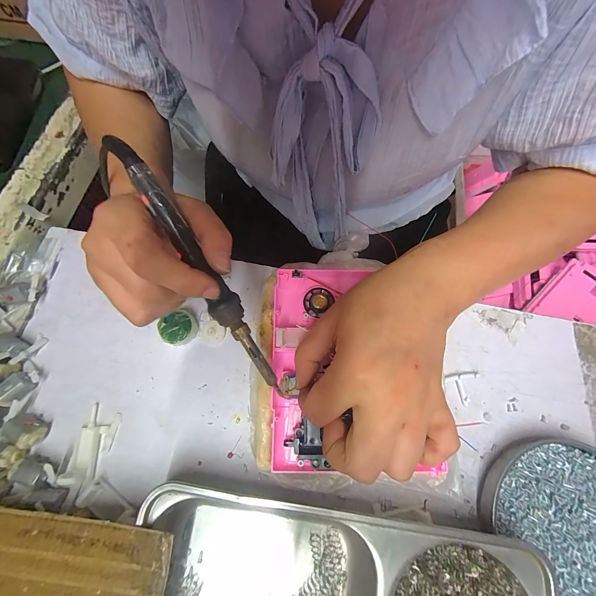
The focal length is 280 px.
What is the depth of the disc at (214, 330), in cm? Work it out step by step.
Endpoints: (201, 324), (223, 340)
Real size ~ 2.7 cm
Size in pixels = sqrt((223 - 201)**2 + (340 - 324)**2) = 27 px
Depth = focal length * real size / size in pixels = 280 * 2.7 / 27 = 28.0 cm
